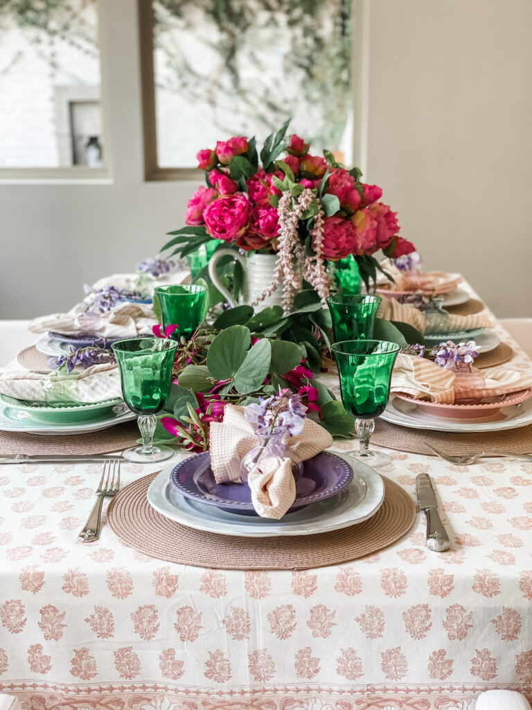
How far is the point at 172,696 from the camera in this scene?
70cm

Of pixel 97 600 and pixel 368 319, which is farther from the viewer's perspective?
pixel 368 319

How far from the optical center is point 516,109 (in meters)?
3.52

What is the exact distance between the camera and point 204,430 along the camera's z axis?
0.98 meters

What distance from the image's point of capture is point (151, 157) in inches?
150

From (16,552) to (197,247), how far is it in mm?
940

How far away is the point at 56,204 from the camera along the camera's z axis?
12.1ft

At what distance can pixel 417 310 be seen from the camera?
1.60m

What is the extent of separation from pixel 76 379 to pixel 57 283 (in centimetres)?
278

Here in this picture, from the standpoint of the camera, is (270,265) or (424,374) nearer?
(424,374)

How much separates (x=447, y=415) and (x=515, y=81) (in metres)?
2.86

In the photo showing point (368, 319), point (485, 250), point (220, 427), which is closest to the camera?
point (220, 427)

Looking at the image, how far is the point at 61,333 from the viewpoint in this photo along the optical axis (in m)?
1.57

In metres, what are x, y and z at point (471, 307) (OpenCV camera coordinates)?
(0.57, -0.13, 2.07)

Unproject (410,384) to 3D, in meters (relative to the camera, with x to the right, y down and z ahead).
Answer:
(0.22, 0.05, 1.14)

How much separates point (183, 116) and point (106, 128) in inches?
16.1

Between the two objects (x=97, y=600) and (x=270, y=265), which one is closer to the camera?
(x=97, y=600)

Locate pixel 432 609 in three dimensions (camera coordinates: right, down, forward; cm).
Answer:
(16, 24, 70)

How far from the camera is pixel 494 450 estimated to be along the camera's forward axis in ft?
3.36

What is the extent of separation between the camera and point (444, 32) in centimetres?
342

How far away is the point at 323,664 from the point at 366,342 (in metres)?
0.41

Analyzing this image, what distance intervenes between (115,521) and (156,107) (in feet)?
11.0

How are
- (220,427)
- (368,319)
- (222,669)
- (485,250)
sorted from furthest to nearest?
(485,250) → (368,319) → (220,427) → (222,669)
